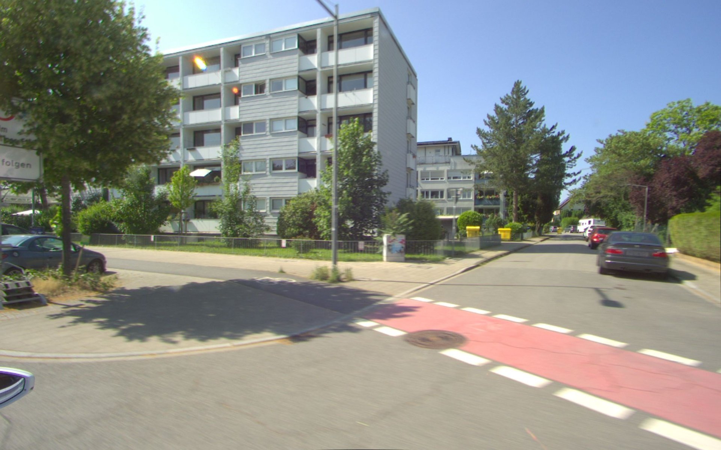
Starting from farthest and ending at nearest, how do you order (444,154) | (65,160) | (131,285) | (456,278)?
(444,154) > (456,278) > (131,285) > (65,160)

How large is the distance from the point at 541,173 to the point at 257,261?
125ft

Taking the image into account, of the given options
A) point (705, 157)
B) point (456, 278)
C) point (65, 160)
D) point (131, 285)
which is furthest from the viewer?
point (705, 157)

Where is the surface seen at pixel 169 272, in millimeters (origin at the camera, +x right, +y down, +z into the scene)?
(-5741, 1166, 11046)

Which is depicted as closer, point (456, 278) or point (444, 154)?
point (456, 278)

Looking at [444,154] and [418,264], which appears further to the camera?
[444,154]

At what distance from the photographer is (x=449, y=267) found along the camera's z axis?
511 inches

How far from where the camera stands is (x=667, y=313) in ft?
21.1

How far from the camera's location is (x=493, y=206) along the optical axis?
54.1 meters

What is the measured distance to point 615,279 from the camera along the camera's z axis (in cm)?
1070

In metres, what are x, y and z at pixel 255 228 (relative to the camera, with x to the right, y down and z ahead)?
(-6.03, -0.16, 21.10)

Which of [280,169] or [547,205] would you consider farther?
[547,205]

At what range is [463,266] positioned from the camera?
13392 millimetres

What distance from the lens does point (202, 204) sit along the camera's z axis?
3053cm

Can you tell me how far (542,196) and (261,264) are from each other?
154 feet

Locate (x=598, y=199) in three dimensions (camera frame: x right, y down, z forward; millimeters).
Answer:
(26284, -3452, 40765)

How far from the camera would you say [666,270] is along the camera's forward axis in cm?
1051

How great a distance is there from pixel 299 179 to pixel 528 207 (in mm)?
38235

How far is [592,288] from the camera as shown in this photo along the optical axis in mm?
8883

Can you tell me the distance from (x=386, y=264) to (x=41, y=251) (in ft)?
33.1

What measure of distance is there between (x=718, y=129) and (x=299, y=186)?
40474 millimetres

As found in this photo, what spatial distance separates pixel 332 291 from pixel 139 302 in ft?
12.5

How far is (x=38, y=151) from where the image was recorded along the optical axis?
25.5ft
